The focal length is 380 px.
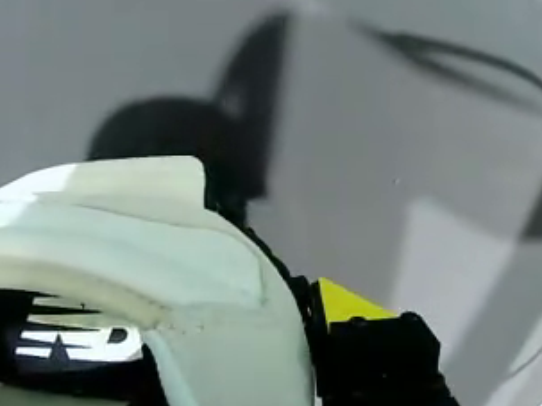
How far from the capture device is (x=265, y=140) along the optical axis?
0.568ft

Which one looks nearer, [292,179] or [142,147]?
[142,147]

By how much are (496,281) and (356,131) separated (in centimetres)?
16.6

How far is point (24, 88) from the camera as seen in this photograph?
0.14m

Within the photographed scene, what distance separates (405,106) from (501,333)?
0.689ft

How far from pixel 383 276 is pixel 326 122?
0.305 feet

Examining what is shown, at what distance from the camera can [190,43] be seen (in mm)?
155

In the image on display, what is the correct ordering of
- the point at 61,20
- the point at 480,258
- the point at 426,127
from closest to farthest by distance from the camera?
the point at 61,20
the point at 426,127
the point at 480,258

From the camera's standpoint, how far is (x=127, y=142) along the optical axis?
155mm

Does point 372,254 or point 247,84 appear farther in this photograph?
point 372,254

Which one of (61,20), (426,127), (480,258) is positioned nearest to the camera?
(61,20)

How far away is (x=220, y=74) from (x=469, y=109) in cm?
15.3

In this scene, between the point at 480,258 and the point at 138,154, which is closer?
the point at 138,154

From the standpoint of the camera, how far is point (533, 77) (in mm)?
225

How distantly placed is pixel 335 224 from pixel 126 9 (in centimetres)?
14.4

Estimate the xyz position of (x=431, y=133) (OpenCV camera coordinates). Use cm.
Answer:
(9.2, -3.8, 20.1)

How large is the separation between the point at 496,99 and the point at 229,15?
0.18 metres

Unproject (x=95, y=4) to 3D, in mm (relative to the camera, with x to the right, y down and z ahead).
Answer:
(-80, -85, 139)

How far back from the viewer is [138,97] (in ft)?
0.50

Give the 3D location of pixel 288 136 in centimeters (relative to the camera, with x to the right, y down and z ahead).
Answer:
(0.8, -3.1, 17.6)

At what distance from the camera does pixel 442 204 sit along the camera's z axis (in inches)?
8.32

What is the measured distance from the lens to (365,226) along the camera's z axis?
0.20m

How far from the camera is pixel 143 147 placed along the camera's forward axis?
0.16 meters
